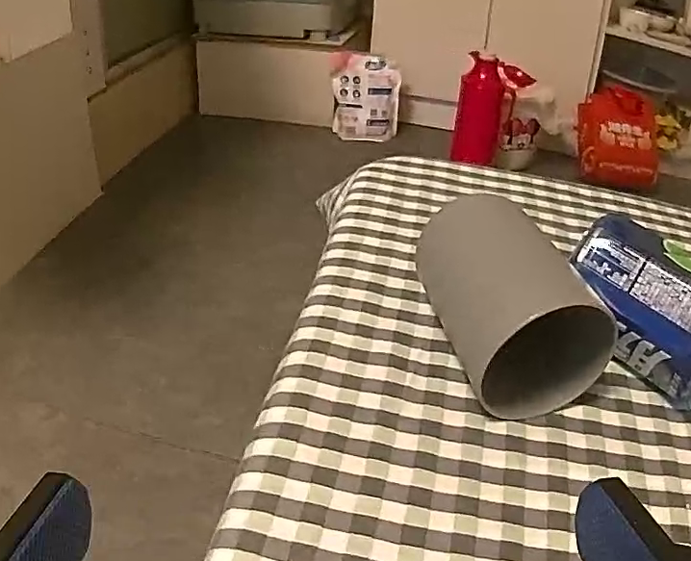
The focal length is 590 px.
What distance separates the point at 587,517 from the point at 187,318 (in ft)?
3.387

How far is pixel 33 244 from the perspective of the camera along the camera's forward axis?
1188 millimetres

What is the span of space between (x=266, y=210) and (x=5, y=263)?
2.026 ft

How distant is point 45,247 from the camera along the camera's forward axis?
122.9 centimetres

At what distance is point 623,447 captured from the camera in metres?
0.253

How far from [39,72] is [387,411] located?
1185 millimetres

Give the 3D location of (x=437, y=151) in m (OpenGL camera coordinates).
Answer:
(0.272, 0.383, -1.717)

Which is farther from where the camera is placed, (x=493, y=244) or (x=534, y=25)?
(x=534, y=25)

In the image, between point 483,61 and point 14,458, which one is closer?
point 14,458

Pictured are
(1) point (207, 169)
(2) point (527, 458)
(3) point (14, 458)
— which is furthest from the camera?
(1) point (207, 169)

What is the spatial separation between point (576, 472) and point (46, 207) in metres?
1.271

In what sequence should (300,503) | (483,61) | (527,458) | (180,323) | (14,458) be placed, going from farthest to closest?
(483,61)
(180,323)
(14,458)
(527,458)
(300,503)

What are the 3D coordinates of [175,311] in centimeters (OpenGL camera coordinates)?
(-32.1, -5.7, -109.0)

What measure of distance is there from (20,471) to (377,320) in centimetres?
72.7

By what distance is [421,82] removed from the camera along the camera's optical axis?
178.5 cm

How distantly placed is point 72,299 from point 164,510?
0.534 m

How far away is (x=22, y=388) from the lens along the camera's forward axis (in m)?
0.898

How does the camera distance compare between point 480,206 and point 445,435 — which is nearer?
point 445,435

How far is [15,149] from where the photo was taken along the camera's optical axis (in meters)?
1.072

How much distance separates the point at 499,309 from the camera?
0.240 meters

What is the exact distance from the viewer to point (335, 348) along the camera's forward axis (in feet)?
0.973

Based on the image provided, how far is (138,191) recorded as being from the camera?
1.455 meters

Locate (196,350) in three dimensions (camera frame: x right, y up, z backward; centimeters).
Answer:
(-26.0, -12.2, -100.9)
